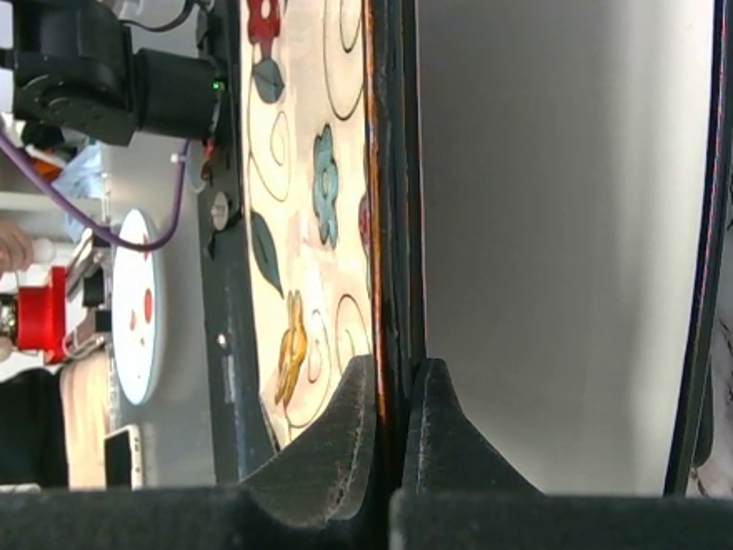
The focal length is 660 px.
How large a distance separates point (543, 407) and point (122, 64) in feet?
1.253

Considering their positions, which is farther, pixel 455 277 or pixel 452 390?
pixel 455 277

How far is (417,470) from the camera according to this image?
8.4 centimetres

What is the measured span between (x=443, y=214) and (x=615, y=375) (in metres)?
0.110

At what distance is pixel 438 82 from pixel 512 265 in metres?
0.094

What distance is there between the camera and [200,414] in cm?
58.1

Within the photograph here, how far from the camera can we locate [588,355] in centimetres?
21.8

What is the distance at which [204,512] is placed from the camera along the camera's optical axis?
0.127ft

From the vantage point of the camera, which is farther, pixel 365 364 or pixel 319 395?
pixel 319 395

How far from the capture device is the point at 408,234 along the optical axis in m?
0.110

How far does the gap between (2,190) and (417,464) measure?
2.214 meters

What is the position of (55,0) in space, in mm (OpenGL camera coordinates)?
(-200, 177, -444)

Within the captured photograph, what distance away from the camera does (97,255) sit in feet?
3.146

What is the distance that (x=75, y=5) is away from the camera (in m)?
0.449

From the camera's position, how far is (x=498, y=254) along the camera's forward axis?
0.259 metres

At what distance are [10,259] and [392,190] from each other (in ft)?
2.721

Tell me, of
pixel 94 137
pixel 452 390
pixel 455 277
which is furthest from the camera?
pixel 94 137

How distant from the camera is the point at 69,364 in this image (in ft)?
3.934

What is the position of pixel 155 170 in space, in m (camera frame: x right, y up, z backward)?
(-0.220, 0.109, -0.713)

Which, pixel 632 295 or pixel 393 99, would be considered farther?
pixel 632 295

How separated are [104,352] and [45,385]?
0.306 metres

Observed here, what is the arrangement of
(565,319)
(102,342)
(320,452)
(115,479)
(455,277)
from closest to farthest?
(320,452)
(565,319)
(455,277)
(115,479)
(102,342)

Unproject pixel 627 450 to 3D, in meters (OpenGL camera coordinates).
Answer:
(0.084, -0.056, -0.201)
